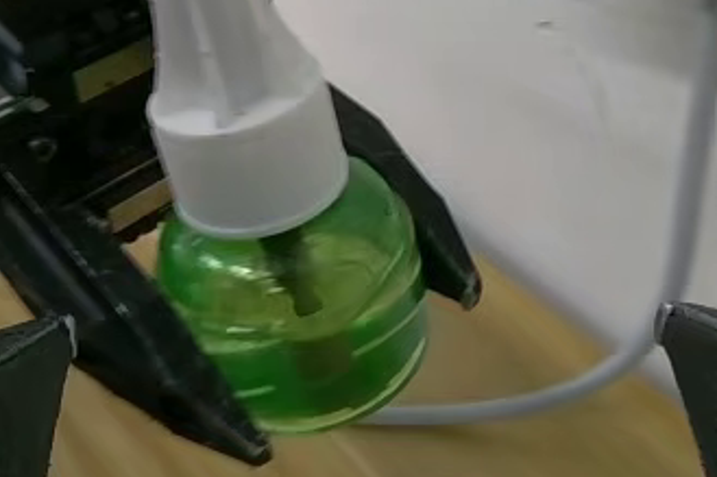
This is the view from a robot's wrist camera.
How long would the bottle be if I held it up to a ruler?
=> 7.2 cm
